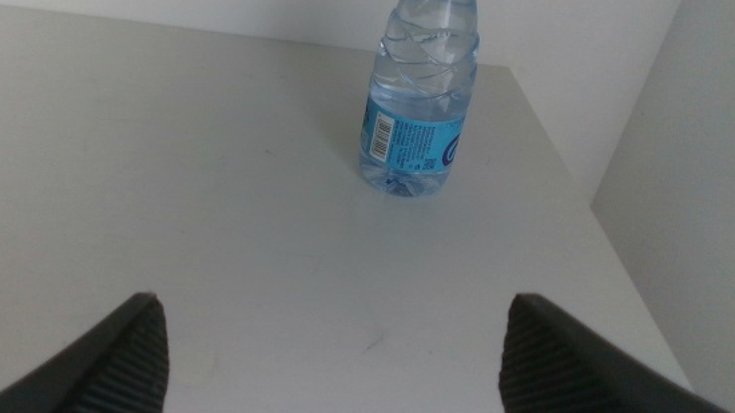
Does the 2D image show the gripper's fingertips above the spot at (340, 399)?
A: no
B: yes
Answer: B
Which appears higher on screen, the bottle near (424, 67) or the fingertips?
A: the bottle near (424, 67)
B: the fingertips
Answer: A
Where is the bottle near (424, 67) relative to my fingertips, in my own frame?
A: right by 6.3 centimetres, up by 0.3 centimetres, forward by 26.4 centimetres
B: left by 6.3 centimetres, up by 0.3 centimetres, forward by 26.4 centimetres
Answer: A
